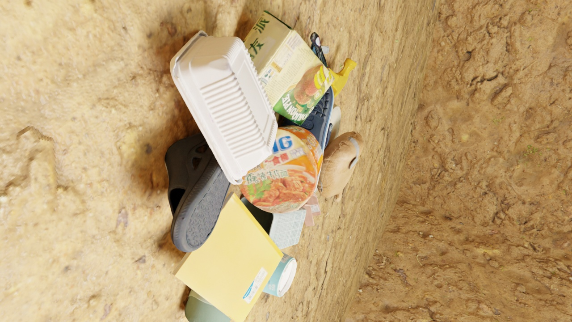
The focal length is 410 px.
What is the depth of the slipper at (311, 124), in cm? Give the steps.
Edge pixels: (279, 126), (331, 89)
Real span across the view ≈ 13.3 cm
Span in the image = sqrt((331 - 279)^2 + (126 - 89)^2) = 64 px
Distance from the camera = focal length * real span / span in the image = 410 * 13.3 / 64 = 85.2 cm
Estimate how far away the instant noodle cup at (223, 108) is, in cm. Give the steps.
Edge pixels: (193, 35), (262, 161)
Real span across the view ≈ 18.0 cm
Span in the image = sqrt((262 - 193)^2 + (161 - 35)^2) = 144 px
Distance from the camera = focal length * real span / span in the image = 410 * 18.0 / 144 = 51.2 cm
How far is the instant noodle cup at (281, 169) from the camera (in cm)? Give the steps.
Edge pixels: (313, 135), (261, 209)
Real span across the view ≈ 16.4 cm
Span in the image = sqrt((313 - 261)^2 + (209 - 135)^2) = 90 px
Distance from the camera = focal length * real span / span in the image = 410 * 16.4 / 90 = 74.7 cm
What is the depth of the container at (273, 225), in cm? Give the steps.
Edge pixels: (241, 200), (306, 212)
Real span across the view ≈ 12.8 cm
Span in the image = sqrt((306 - 241)^2 + (212 - 200)^2) = 66 px
Distance from the camera = focal length * real span / span in the image = 410 * 12.8 / 66 = 79.5 cm
